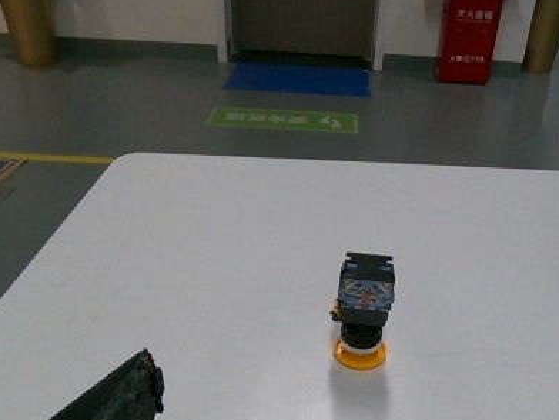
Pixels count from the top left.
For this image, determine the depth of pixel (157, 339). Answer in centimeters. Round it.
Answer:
It's roughly 42 cm from the lens.
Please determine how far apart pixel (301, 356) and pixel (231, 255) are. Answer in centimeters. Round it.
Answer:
I'd say 16 cm.
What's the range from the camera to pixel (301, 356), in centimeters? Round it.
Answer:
Roughly 40 cm from the viewpoint.
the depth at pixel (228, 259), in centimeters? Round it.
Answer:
Roughly 52 cm.
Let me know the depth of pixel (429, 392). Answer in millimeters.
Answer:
Depth: 363 mm.
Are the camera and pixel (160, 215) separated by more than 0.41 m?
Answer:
yes
